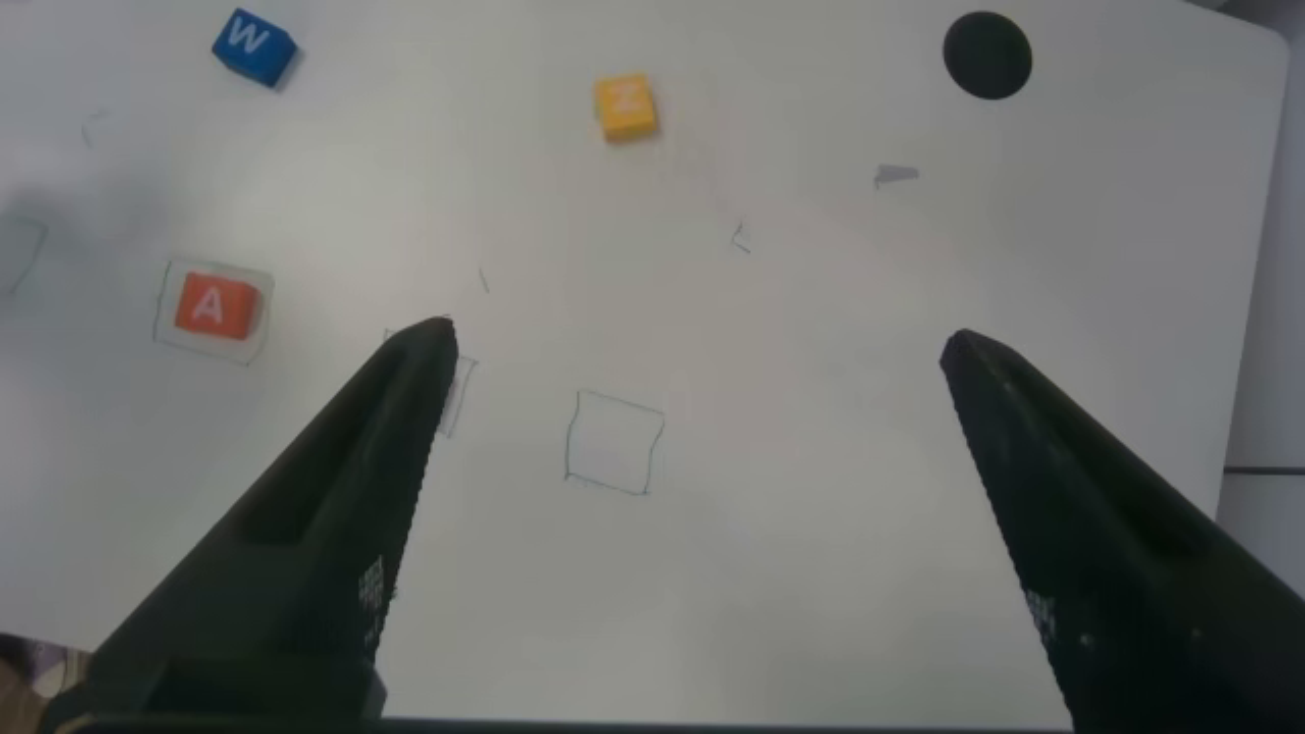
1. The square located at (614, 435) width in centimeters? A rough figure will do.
Best guess: 5 cm.
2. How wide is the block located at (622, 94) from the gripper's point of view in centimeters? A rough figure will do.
roughly 3 cm
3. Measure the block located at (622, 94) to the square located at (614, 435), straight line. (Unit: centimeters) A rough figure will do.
I get 19 cm.
